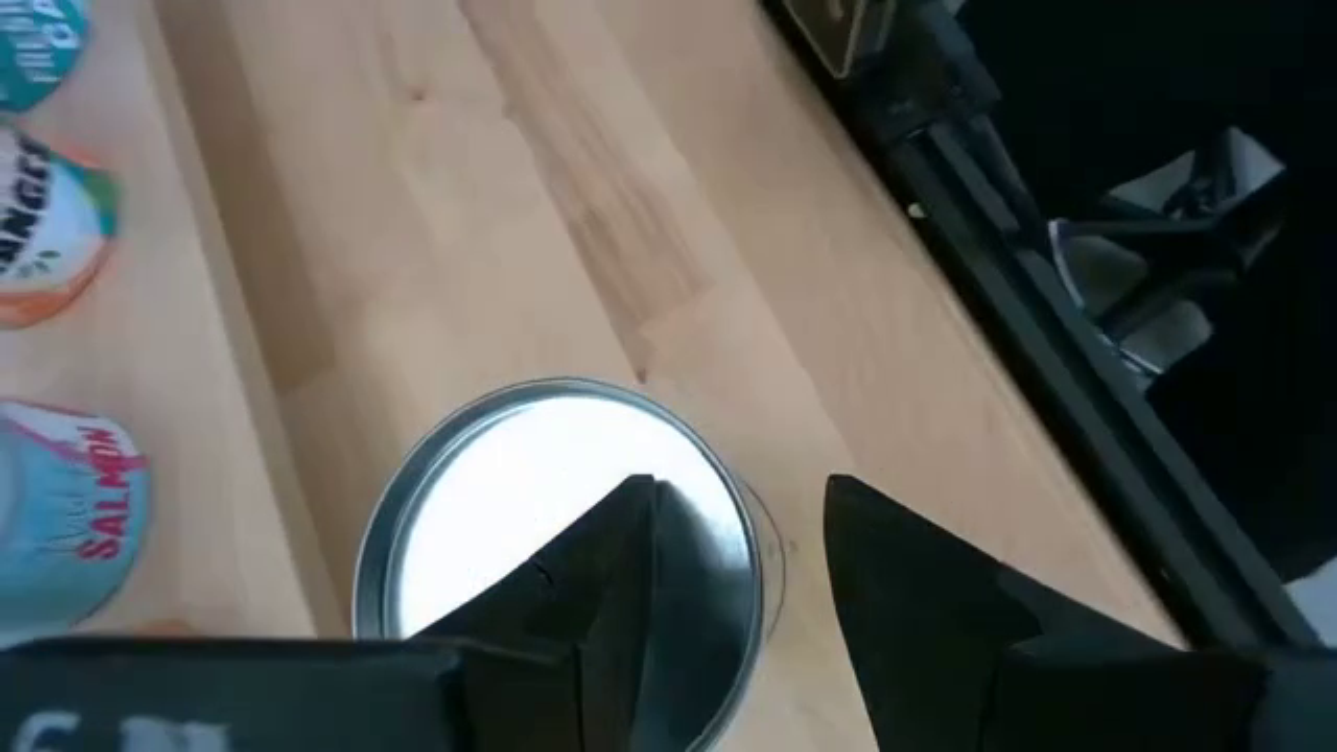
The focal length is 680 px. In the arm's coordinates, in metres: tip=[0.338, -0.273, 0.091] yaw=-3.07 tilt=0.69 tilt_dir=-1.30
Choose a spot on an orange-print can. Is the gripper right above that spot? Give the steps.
Orange-print can: pixel (57, 195)
Spot straight below the gripper: (736, 500)
Offset right in the image ~ -0.197 m
Offset up in the image ~ 0.099 m
Image right, in the arm's axes = (cos(yaw), sin(yaw)) = (cos(-3.07), sin(-3.07)) = (-0.997, -0.072)
Image up, in the arm's axes = (-sin(yaw), cos(yaw)) = (0.072, -0.997)
Move = offset right * image right + offset up * image up = -0.197 * (-0.997, -0.072) + 0.099 * (0.072, -0.997) = (0.204, -0.085) m
Target = tip + move = (0.338, -0.273) + (0.204, -0.085) = (0.542, -0.358) m
Distance to move = sqrt(0.204**2 + (-0.085)**2) = 0.221 m
Lined up (within 0.02 m)? 0.221 >= 0.02, so no
